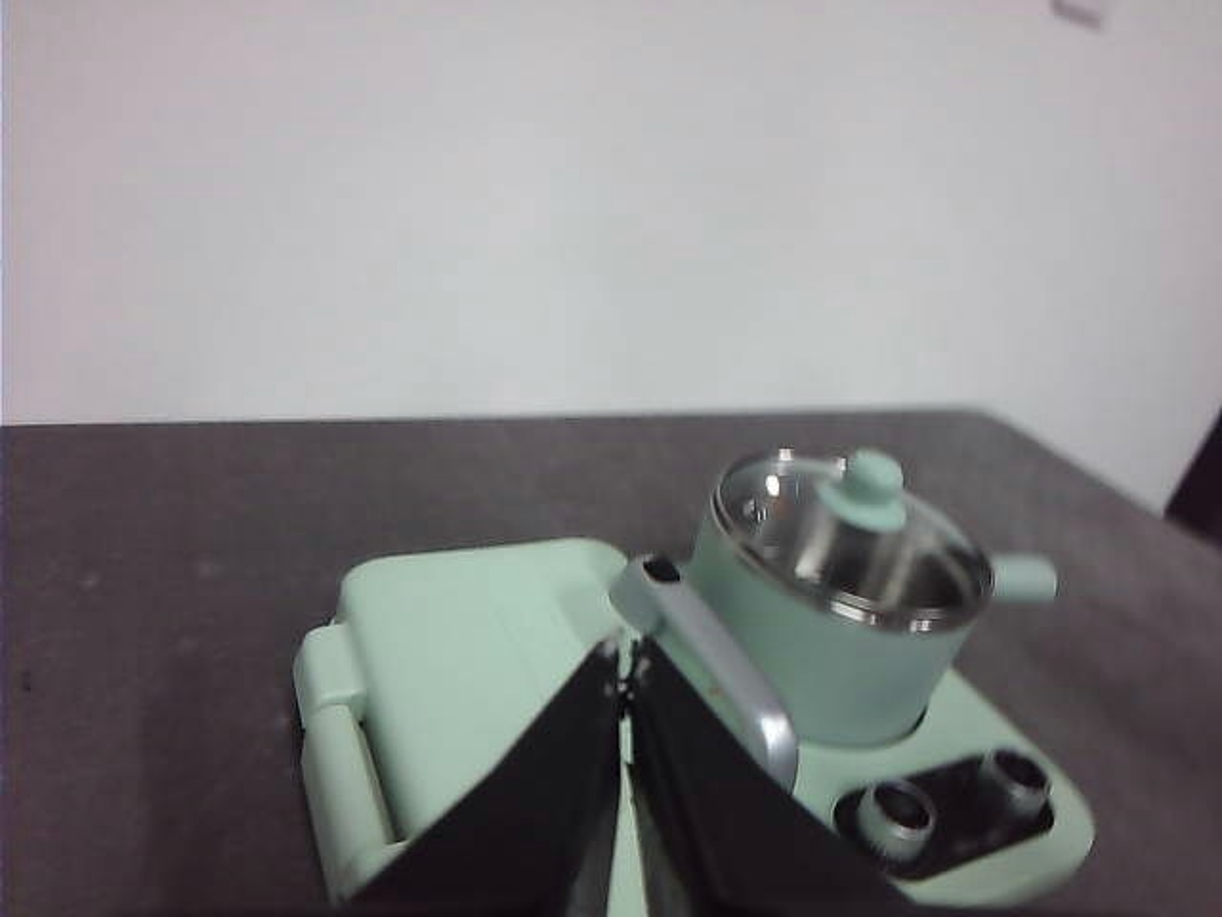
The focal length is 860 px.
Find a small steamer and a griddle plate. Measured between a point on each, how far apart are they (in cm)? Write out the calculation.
Small steamer: at (841, 633), depth: about 42.1 cm
Griddle plate: at (461, 669), depth: about 40.2 cm
Offset in the image plane: about 18.1 cm
Depth offset = 42.1 - 40.2 = 1.9 cm
Total distance = sqrt(offset in the image plane^2 + depth offset^2) = sqrt(18.1^2 + 1.9^2) = 18.2 cm
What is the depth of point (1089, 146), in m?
1.016
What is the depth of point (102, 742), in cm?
42.5
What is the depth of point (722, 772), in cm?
8.4
